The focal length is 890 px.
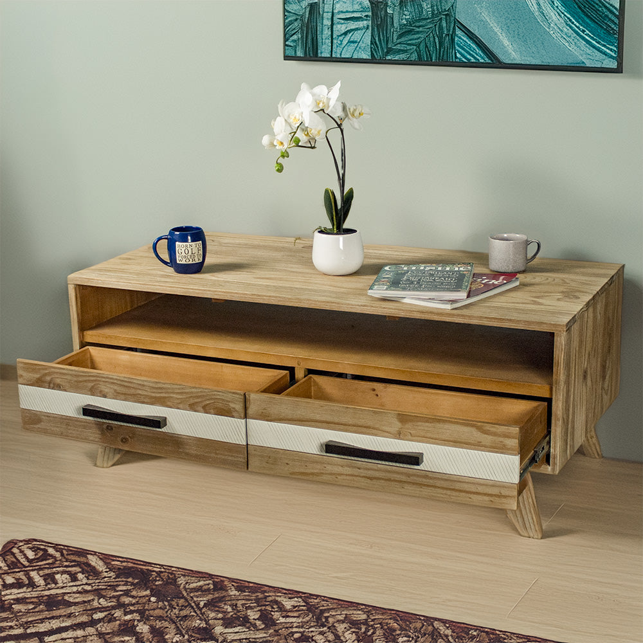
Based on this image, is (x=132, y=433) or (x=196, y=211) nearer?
(x=132, y=433)

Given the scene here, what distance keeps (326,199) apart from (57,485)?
2.94 feet

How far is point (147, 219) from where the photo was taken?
8.01ft

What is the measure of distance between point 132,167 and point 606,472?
145 centimetres

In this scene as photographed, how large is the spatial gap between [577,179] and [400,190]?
42 centimetres

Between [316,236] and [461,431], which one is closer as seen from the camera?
[461,431]

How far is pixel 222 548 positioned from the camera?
178 cm

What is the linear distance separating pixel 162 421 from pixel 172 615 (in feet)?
1.39

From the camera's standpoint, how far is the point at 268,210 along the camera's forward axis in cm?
231

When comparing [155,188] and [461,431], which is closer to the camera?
[461,431]

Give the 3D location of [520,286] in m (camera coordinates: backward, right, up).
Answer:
(-1.85, 0.41, 0.07)

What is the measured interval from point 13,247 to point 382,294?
4.39 ft

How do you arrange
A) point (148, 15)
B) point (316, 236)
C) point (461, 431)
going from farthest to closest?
point (148, 15)
point (316, 236)
point (461, 431)

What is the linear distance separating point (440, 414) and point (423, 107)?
0.75 metres

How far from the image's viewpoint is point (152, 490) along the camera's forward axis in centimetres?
202

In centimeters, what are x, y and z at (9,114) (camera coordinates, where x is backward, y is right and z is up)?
(-249, -87, 58)

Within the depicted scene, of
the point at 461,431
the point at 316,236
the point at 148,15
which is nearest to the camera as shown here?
the point at 461,431

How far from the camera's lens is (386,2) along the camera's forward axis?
2.04 m

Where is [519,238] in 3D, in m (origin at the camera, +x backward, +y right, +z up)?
(-1.95, 0.43, 0.18)

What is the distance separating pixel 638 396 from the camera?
2.11 metres

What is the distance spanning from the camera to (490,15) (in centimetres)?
197

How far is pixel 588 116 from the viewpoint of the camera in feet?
6.49

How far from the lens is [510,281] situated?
183 cm
